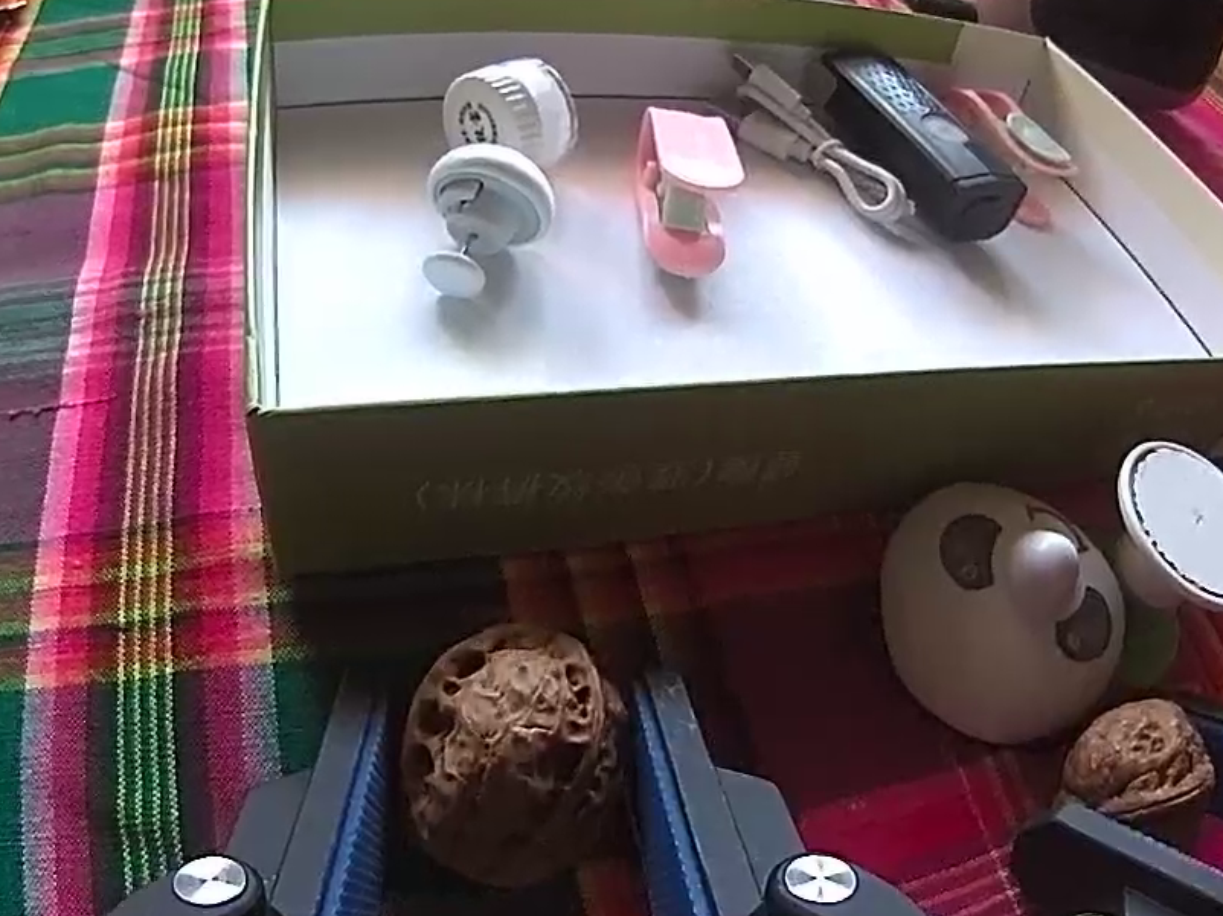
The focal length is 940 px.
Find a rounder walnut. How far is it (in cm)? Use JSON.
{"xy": [511, 756], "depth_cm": 10.1}
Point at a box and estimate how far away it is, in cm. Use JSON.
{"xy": [597, 398], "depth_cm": 12.0}
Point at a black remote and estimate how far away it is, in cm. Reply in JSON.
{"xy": [885, 110], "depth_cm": 21.7}
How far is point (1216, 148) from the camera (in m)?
0.310
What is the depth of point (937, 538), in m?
0.137
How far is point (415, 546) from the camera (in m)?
0.140
